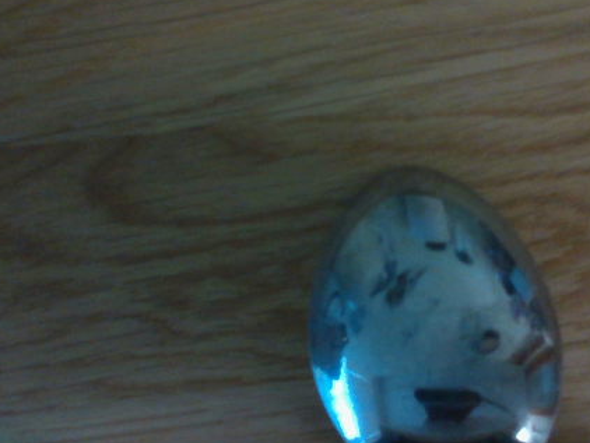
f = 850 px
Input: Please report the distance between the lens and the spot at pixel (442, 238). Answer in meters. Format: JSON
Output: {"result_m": 0.14}
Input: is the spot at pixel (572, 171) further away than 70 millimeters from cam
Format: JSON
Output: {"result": true}
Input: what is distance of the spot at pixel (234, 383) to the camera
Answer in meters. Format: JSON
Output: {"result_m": 0.16}
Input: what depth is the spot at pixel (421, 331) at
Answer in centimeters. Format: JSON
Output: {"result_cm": 14}
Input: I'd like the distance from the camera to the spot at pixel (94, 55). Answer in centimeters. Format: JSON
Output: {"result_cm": 17}
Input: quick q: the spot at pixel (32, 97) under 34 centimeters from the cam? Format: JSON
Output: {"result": true}
